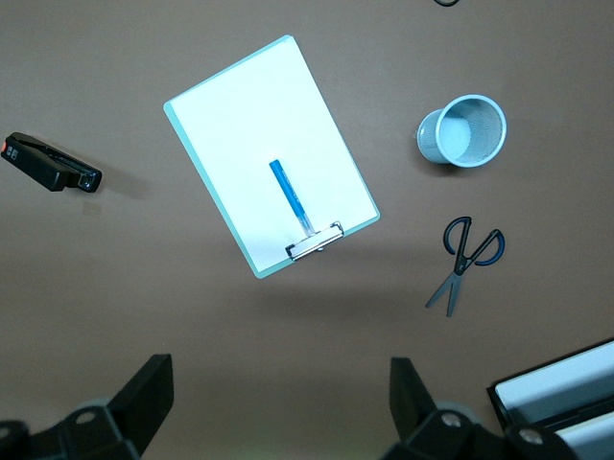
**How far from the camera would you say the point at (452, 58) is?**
~21.5 inches

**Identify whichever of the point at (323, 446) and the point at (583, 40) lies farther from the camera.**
The point at (323, 446)

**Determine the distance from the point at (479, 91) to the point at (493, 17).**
~4.1 inches

